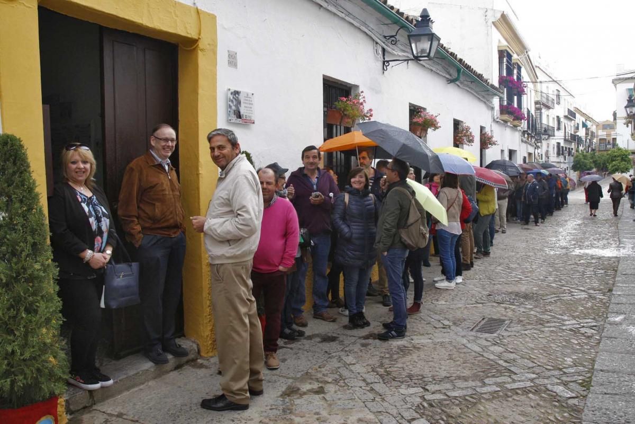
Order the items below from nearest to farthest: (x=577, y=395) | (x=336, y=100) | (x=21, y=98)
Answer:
1. (x=21, y=98)
2. (x=577, y=395)
3. (x=336, y=100)

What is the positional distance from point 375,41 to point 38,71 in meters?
5.82

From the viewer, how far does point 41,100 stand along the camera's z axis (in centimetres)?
335

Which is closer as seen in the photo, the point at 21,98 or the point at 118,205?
the point at 21,98

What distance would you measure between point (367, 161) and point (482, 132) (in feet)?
34.6

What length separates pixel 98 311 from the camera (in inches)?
144

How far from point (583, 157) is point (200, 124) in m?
57.8

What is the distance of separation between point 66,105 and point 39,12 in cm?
81

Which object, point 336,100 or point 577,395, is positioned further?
point 336,100

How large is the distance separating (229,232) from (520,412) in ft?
7.79

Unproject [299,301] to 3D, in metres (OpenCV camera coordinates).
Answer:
(-0.19, 0.95, 5.74)

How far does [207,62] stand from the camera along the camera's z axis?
4.75 m

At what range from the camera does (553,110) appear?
45.3 meters

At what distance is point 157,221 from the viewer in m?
4.23

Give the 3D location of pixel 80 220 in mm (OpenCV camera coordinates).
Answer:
(-1580, 58, 3609)

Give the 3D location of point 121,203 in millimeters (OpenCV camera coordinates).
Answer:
(-1499, -63, 4145)

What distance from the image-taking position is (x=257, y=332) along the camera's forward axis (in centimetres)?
393

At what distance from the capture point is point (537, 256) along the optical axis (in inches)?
422

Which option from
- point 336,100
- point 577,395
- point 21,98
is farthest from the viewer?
point 336,100

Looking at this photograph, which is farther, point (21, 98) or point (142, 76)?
point (142, 76)

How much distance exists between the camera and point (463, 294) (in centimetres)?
743

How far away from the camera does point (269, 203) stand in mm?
4371

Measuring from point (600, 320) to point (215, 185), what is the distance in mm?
4496
